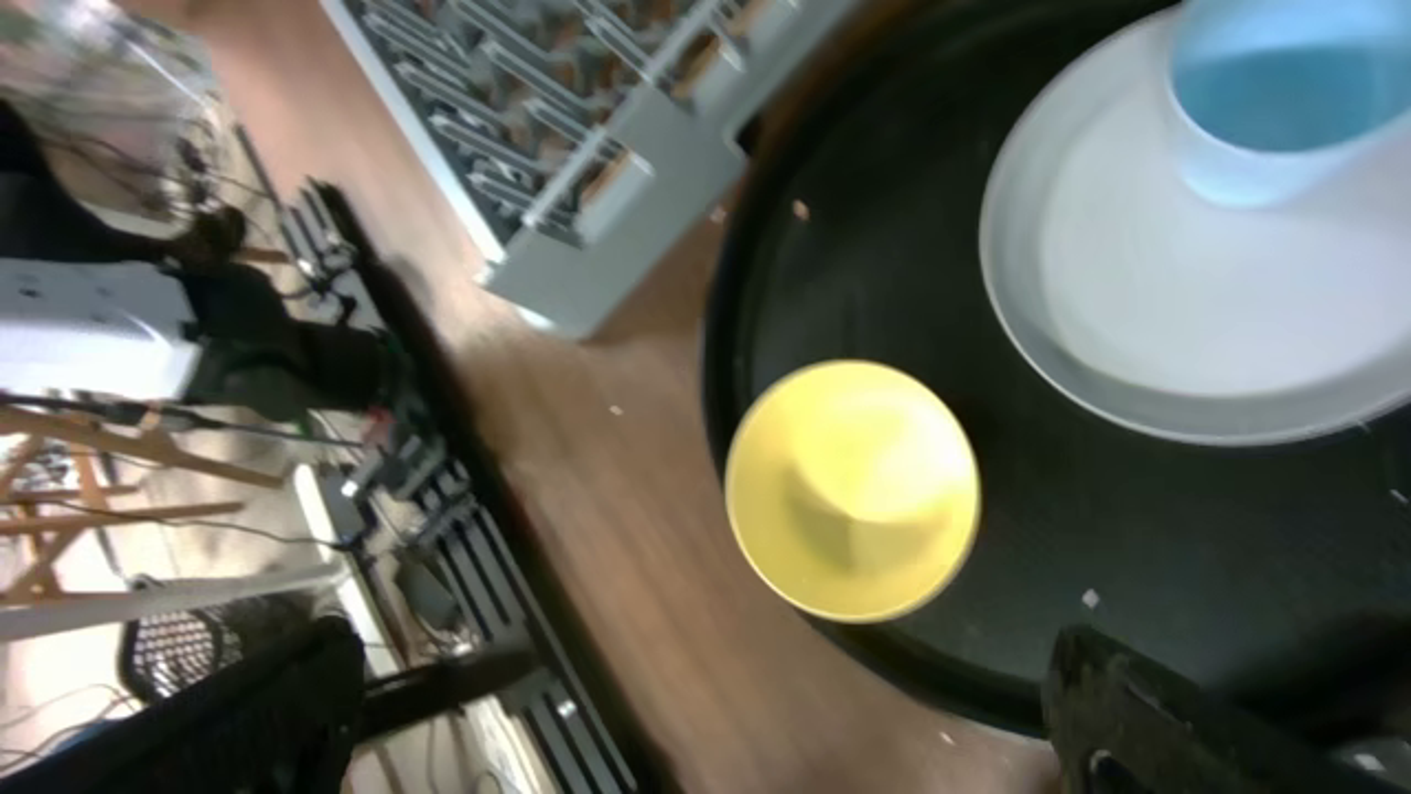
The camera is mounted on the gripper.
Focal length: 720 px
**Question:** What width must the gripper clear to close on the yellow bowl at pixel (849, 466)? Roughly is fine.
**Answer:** Just about 0.12 metres.

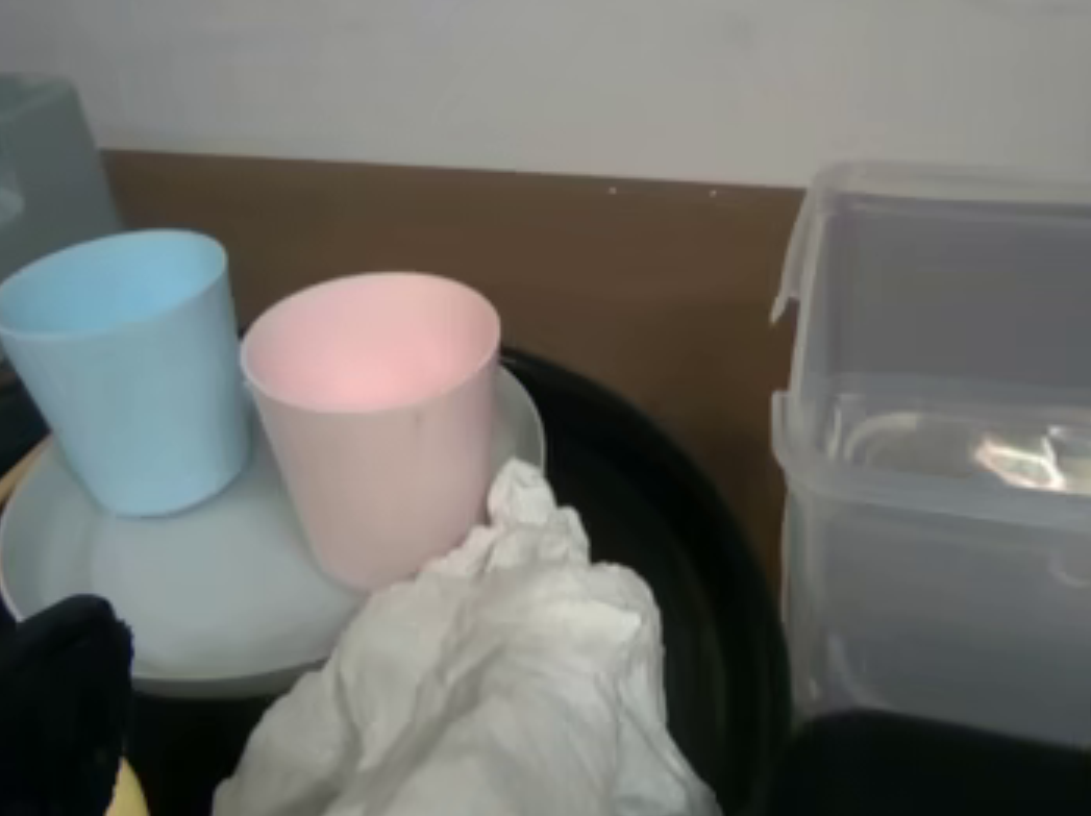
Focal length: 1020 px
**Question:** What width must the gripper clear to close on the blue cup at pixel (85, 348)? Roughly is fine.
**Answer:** Just about 0.07 metres.

